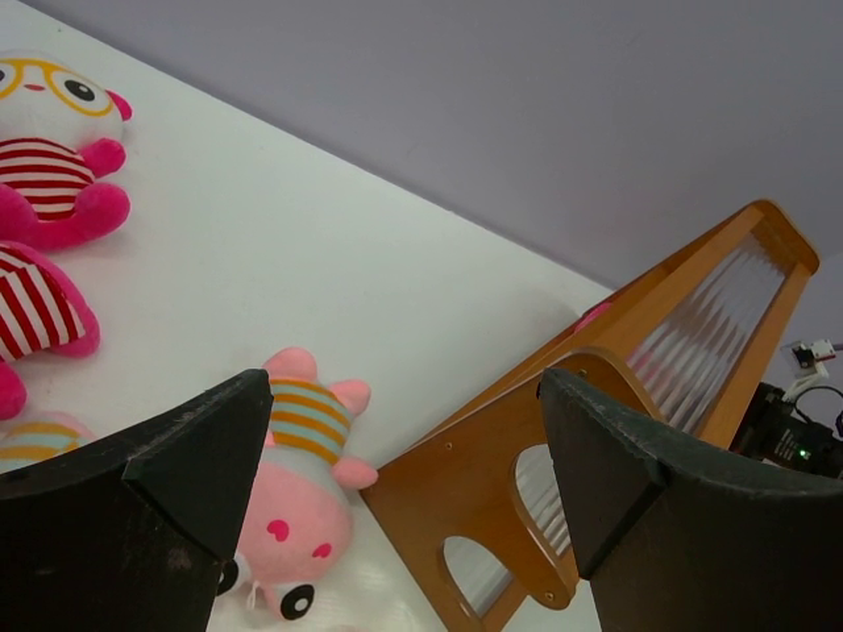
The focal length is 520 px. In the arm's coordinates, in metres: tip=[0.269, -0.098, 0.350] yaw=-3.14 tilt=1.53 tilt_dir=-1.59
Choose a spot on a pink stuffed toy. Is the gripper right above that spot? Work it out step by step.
Pink stuffed toy: at (59, 119)
Spot straight below the gripper: (181, 572)
Offset right in the picture ≈ -0.197 m
Offset up in the picture ≈ 0.315 m
Picture right, in the arm's axes = (cos(yaw), sin(yaw)) = (cos(-3.14), sin(-3.14)) = (-1.000, -0.002)
Picture up, in the arm's axes = (-sin(yaw), cos(yaw)) = (0.002, -1.000)
Move = offset right · picture right + offset up · picture up = -0.197 · (-1.000, -0.002) + 0.315 · (0.002, -1.000) = (0.198, -0.315) m
New position = tip + move = (0.269, -0.098) + (0.198, -0.315) = (0.467, -0.413) m
Length of the move = √(0.198² + (-0.315)²) = 0.372 m
Lined up (within 0.02 m)? 0.372 ≥ 0.02, so no
